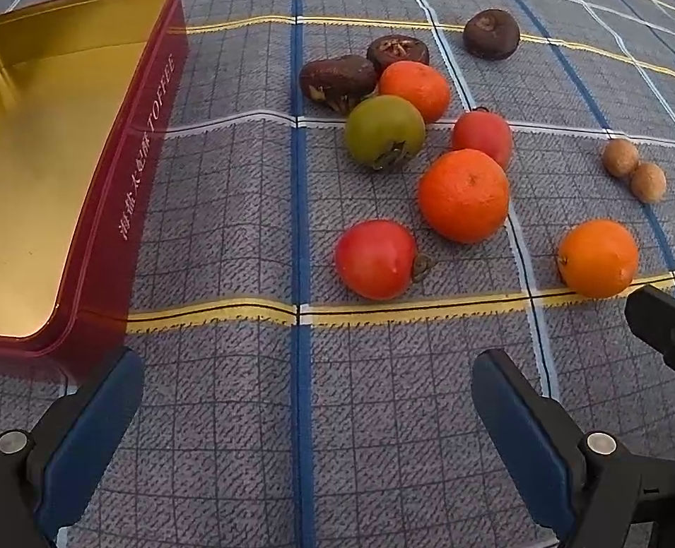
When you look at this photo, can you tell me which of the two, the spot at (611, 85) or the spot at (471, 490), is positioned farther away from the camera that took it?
the spot at (611, 85)
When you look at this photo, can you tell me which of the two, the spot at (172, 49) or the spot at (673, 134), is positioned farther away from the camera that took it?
the spot at (673, 134)
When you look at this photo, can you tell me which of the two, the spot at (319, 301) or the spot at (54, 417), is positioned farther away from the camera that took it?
the spot at (319, 301)
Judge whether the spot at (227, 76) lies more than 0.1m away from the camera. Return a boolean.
true
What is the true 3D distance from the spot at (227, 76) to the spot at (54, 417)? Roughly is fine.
~0.22m
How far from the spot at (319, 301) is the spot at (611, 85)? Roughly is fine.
~0.29m
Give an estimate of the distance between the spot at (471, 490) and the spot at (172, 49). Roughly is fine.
~0.27m
